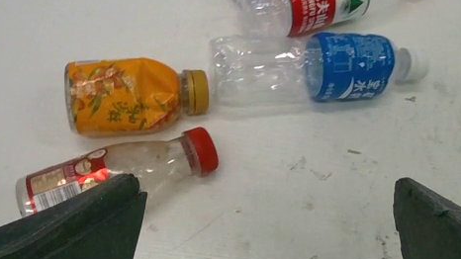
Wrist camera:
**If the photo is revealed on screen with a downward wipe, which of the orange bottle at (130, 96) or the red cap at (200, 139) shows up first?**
the orange bottle

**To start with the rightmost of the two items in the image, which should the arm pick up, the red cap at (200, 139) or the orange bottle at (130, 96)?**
the red cap

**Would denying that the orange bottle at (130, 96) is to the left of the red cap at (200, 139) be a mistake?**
yes

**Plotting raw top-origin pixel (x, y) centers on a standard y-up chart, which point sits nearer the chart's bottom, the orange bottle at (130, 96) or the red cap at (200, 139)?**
the orange bottle

